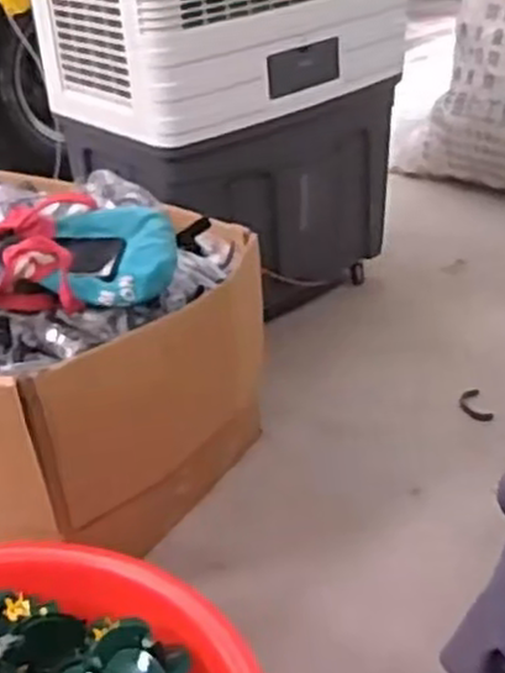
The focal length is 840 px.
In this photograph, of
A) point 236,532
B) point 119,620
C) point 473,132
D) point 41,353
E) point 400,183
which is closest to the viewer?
point 119,620

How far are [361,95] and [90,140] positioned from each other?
485 millimetres

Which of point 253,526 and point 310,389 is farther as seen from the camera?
point 310,389

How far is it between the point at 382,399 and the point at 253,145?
19.05 inches

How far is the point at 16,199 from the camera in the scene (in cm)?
127.3

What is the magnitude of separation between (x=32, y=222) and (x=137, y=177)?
35.4cm

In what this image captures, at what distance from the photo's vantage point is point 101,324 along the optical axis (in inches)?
38.58

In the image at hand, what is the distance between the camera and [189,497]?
3.855 ft

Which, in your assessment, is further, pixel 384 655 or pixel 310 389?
pixel 310 389

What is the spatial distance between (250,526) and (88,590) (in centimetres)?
33.4

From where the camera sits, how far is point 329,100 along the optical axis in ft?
4.82

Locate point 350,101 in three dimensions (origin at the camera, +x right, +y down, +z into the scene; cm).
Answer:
(17.1, -41.3, 150.3)

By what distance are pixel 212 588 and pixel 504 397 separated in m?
0.59

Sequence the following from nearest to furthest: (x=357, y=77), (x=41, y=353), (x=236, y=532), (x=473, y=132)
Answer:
(x=41, y=353) < (x=236, y=532) < (x=357, y=77) < (x=473, y=132)

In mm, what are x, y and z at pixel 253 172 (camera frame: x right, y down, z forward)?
(2, -278, 1436)

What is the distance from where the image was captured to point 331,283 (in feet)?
5.68

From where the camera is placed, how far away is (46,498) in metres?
0.99

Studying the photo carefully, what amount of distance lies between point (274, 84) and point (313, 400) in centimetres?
53.0

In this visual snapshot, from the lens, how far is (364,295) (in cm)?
172.9

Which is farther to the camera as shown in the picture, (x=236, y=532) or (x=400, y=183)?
(x=400, y=183)

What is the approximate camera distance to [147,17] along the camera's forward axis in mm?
1214

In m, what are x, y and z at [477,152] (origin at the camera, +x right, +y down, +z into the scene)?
(0.523, -0.428, 1.996)

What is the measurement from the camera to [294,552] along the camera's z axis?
1.17 meters
